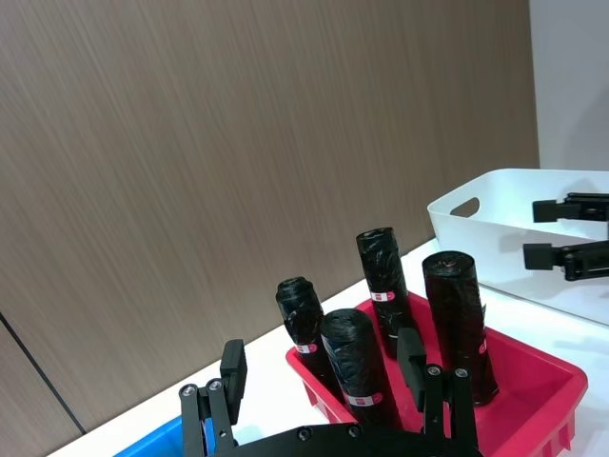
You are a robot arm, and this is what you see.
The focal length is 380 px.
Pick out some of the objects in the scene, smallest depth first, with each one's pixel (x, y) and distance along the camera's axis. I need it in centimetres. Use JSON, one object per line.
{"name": "black plastic bag roll", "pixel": [351, 346], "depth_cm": 29.4}
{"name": "black plastic bag roll", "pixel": [452, 288], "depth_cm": 32.5}
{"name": "red plastic basket", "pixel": [532, 414], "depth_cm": 34.9}
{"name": "black plastic bag roll", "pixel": [300, 307], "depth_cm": 38.5}
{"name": "black plastic bag roll", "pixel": [378, 248], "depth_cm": 43.0}
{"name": "white plastic bin", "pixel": [495, 236], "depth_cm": 49.2}

